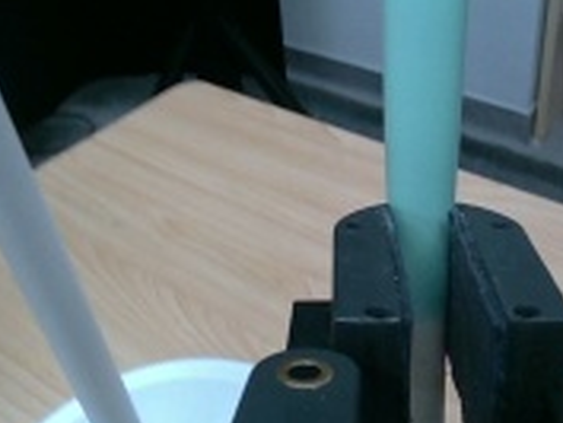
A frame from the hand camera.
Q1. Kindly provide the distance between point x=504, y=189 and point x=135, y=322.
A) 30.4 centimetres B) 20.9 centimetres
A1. A)

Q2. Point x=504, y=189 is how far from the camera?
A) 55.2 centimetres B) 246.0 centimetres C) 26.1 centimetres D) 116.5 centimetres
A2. A)

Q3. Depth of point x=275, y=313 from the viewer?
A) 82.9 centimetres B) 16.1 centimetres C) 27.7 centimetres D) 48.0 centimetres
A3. D)

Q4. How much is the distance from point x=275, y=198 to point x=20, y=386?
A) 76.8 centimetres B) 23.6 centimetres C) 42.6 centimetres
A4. B)

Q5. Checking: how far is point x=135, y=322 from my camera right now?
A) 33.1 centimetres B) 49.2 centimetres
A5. B)

